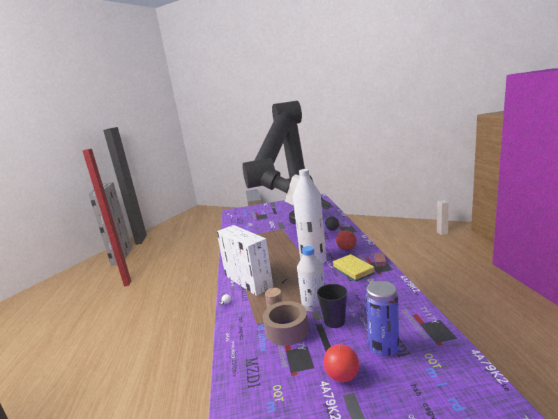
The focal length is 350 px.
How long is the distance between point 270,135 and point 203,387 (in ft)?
4.413

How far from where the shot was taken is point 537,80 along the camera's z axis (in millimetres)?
1951

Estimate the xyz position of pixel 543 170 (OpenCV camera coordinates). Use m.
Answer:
(1.507, -0.220, 2.006)

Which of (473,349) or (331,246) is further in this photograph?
(331,246)

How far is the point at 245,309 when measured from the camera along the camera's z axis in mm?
971

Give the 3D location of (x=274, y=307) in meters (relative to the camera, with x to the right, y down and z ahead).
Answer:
(-0.011, 0.244, 0.878)

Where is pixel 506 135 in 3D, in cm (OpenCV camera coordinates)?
(144.6, -46.9, 224.3)

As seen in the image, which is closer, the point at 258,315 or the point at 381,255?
the point at 258,315

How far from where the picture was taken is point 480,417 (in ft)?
1.936

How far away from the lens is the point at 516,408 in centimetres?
59.6

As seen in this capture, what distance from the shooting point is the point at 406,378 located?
0.685 meters

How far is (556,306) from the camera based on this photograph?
2059 mm

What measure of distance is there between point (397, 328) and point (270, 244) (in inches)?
27.57

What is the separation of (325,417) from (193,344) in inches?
67.25

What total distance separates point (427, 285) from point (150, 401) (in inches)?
73.05

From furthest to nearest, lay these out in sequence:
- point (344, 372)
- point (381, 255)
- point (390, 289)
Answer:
point (381, 255)
point (390, 289)
point (344, 372)

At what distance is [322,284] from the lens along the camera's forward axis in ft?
2.978

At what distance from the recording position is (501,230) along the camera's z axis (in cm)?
242.0

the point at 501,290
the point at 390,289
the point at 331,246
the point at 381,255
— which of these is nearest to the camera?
the point at 390,289

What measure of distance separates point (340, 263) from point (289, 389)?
1.554ft

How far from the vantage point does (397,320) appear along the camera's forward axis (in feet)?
2.378

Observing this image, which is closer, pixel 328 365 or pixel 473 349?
pixel 328 365

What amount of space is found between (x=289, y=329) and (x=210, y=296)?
1.973 m
